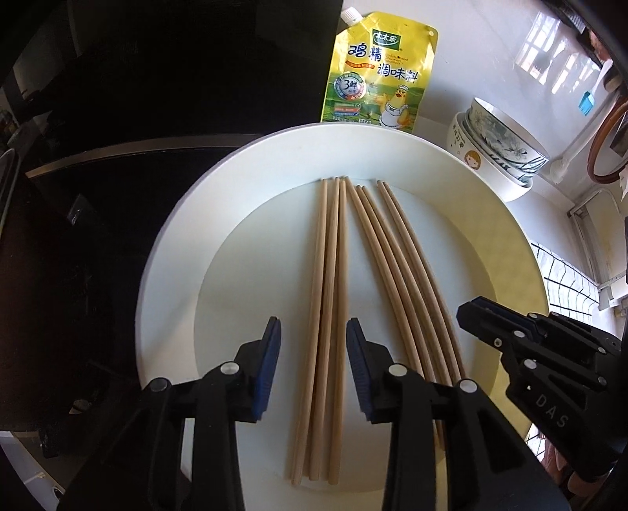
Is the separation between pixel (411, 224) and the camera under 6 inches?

No

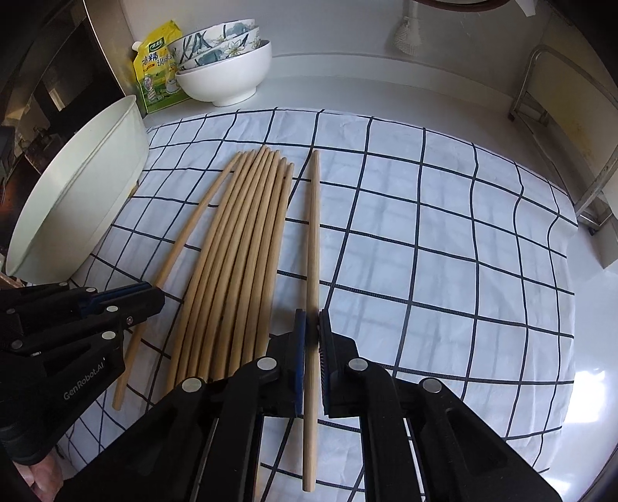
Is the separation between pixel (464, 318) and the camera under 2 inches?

No

